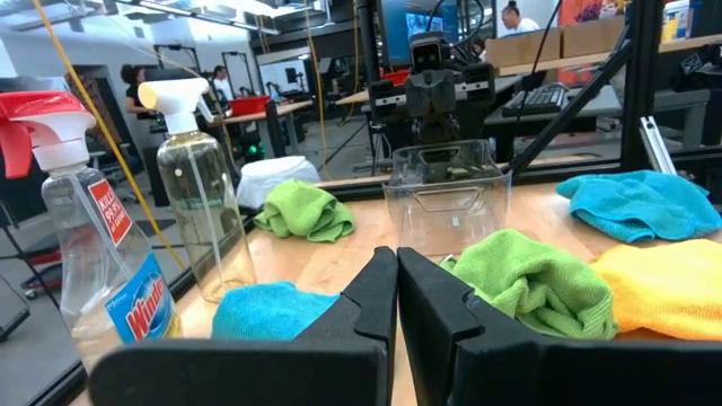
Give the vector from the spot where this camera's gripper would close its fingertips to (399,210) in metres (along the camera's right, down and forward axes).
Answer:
(0.039, -0.014, 0.389)

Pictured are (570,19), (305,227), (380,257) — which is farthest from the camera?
(570,19)

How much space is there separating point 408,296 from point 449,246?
42.4 cm

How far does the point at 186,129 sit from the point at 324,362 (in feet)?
1.465

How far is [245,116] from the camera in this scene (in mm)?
5117

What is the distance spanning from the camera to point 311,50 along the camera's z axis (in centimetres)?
559.7

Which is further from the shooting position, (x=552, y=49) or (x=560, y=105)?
(x=552, y=49)

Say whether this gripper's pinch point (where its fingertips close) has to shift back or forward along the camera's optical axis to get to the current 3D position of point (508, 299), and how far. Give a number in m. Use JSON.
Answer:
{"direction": "forward", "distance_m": 0.170}

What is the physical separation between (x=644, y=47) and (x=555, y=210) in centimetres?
32.8

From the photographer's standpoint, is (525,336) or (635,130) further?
(635,130)

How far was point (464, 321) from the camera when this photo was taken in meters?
0.064

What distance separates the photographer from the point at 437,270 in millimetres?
88

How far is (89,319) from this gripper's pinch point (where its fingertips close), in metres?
0.299

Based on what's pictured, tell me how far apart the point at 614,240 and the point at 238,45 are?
21.841 feet

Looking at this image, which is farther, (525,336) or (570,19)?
(570,19)

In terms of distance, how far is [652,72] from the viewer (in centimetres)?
63.4

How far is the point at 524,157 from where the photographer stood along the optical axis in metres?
0.716

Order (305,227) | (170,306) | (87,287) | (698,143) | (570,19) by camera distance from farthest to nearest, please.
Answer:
1. (570,19)
2. (698,143)
3. (305,227)
4. (170,306)
5. (87,287)

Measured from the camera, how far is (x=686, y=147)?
95.51 inches

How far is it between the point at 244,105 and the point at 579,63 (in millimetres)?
4379

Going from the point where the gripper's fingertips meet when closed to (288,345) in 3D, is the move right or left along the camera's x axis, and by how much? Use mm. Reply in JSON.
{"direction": "left", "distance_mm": 18}

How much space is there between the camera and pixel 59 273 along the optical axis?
2826 mm

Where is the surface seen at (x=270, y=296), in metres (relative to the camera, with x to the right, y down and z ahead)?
(-0.086, 0.081, 0.333)

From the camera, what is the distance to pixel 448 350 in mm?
66

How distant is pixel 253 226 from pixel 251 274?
240mm

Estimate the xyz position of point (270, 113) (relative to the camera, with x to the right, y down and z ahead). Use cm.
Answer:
(-122.9, -122.5, 477.9)

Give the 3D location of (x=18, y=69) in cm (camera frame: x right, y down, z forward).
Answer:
(-487.9, -194.3, 511.8)
